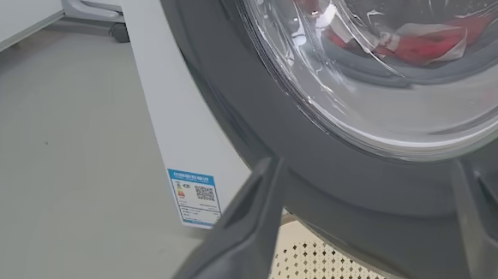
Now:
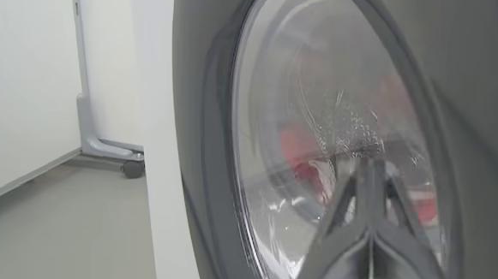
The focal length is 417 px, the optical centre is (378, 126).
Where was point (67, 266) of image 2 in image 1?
[65, 126]
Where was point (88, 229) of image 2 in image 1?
[83, 91]
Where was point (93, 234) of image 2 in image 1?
[89, 96]
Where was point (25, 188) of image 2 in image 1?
[11, 54]
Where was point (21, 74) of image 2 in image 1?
out of view
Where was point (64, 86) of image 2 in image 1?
out of view
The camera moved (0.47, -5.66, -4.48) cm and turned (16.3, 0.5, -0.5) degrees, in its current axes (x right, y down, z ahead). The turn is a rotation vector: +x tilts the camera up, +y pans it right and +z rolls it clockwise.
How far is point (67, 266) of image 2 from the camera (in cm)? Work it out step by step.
Same point in image 1: (65, 126)
Lens distortion: too large to triangulate
Depth by eye ≈ 69.4 cm
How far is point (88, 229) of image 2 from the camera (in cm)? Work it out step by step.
Same point in image 1: (83, 91)
Lens distortion: too large to triangulate
Depth by eye ≈ 80.4 cm
